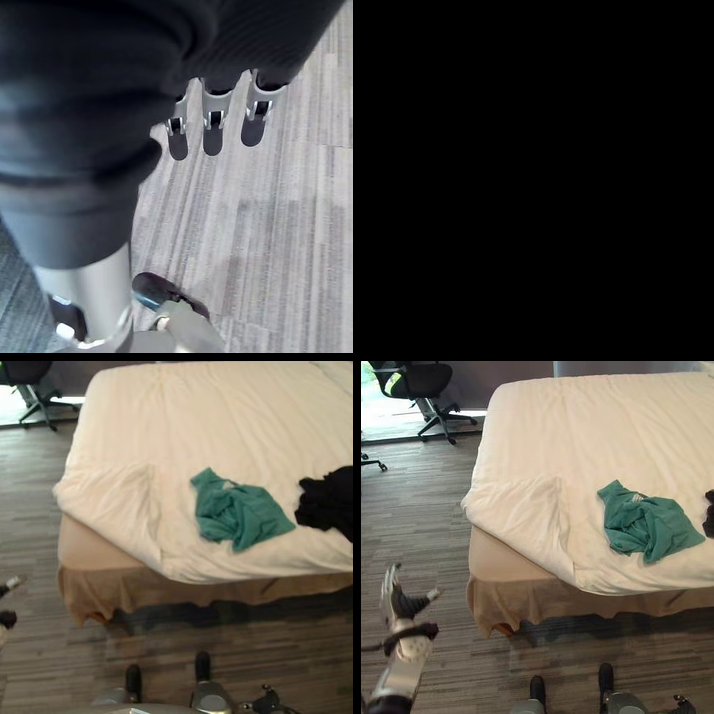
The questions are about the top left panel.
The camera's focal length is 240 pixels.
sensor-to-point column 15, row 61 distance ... 0.044 metres
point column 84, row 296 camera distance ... 0.068 metres
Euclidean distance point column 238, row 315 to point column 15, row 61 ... 0.619 metres
